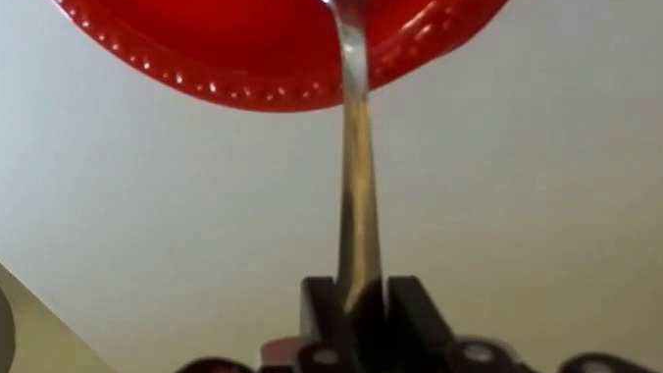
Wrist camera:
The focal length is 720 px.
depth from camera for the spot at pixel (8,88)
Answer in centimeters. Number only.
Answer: 28.3
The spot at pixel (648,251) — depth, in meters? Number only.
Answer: 0.276
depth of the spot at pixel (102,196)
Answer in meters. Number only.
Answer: 0.310
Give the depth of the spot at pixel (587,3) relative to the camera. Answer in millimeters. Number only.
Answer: 226
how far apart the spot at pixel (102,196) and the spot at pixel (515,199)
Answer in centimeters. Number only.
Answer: 17.1
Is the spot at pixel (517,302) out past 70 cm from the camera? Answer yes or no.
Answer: no
